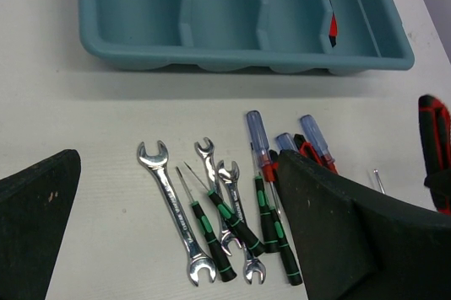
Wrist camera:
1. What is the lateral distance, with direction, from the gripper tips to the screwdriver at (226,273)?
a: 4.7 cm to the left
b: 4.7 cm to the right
b: 4.7 cm to the right
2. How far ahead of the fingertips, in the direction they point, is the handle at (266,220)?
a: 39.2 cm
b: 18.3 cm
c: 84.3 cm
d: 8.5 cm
d: 8.5 cm
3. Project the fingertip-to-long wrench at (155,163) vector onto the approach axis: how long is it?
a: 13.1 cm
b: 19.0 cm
a: 13.1 cm
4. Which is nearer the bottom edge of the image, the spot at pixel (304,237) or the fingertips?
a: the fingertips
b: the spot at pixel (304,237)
b: the spot at pixel (304,237)
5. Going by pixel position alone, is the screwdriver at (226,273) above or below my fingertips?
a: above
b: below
b: below
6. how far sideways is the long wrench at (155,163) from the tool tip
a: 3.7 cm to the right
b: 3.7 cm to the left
b: 3.7 cm to the left
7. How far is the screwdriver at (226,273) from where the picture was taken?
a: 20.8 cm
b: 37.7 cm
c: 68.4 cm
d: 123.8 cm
b: 37.7 cm
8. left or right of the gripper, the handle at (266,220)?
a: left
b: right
b: right
